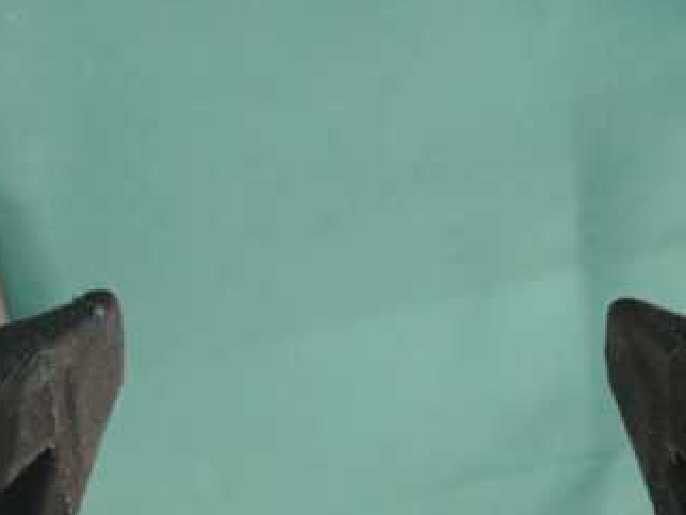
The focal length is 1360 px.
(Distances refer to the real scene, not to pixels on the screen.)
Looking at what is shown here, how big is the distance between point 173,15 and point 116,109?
33 millimetres

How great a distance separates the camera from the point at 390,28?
40.8 cm

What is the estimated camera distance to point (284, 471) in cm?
46.1

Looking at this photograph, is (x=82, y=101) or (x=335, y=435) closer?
(x=82, y=101)

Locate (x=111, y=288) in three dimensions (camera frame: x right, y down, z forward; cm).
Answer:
(-7.3, 1.0, 42.6)

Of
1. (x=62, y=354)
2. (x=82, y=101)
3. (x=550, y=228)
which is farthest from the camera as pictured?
(x=550, y=228)

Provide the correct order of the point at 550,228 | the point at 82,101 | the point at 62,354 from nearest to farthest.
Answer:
the point at 62,354, the point at 82,101, the point at 550,228

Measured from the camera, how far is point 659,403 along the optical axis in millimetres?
146

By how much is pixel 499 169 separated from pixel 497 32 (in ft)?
0.144

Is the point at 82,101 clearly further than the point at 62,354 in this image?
Yes

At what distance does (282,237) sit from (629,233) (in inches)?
4.52

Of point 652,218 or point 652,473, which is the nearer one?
point 652,473

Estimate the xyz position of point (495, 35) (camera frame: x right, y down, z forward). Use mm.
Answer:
(46, -68, 414)

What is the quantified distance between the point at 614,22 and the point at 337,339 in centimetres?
13.4

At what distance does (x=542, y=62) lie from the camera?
16.51 inches

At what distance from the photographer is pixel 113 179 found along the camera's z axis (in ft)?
1.357

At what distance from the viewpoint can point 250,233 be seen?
427mm

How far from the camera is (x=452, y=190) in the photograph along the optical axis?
1.414 feet

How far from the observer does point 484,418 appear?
46.5cm

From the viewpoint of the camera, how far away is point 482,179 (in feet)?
1.415

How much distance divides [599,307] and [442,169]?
7.6cm

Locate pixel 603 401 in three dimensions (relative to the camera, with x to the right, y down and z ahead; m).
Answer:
(0.090, 0.050, 0.469)

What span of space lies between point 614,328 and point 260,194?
0.873ft
